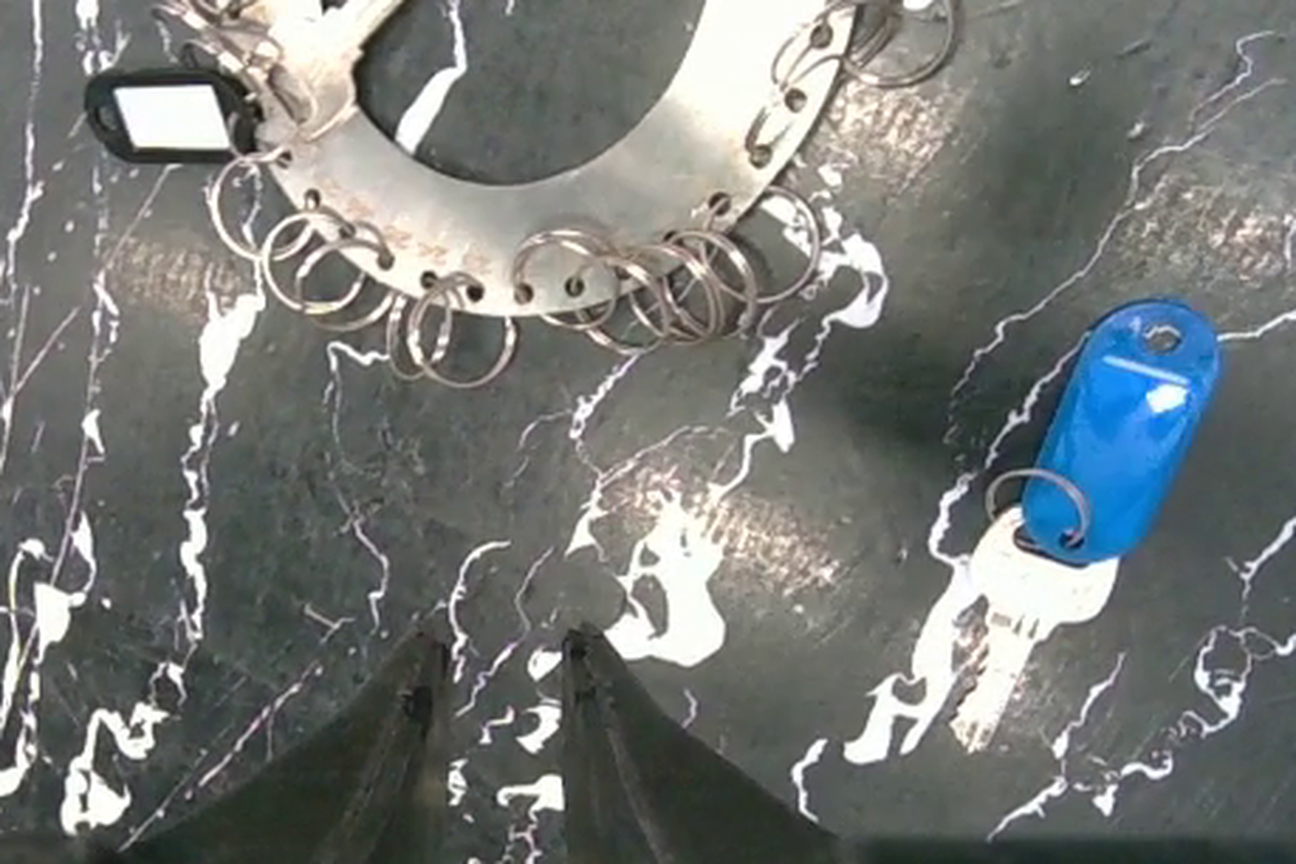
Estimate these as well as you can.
Operator: If you number the objects in this photo along a horizontal line so that the black-tagged key at (159, 108) gets a larger number than the blue-tagged key at (1094, 478), do you start counting from the right or left?
Robot: right
Operator: Viewing this image upside down (turned, not mirrored), which side of the black-tagged key at (159, 108) is the blue-tagged key at (1094, 478) on, right or left?
Robot: left
Operator: Trimming the image from the top edge downward, which of the blue-tagged key at (1094, 478) or the black-tagged key at (159, 108) stays visible longer?
Robot: the blue-tagged key
